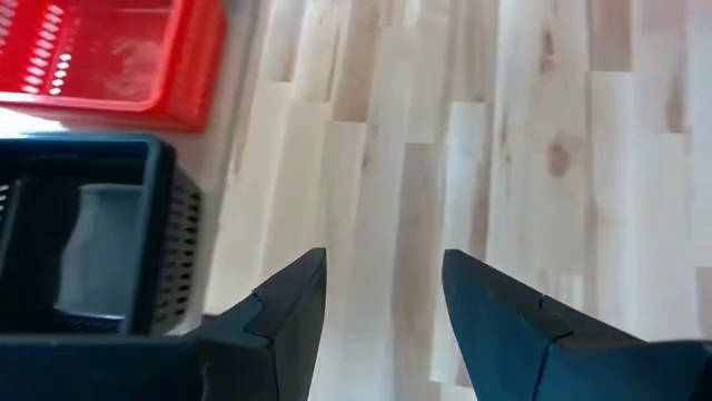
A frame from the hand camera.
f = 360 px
Is it the black basket @ <100, 198> or the red basket @ <109, 61> that's closer to the gripper fingers?
Answer: The black basket.
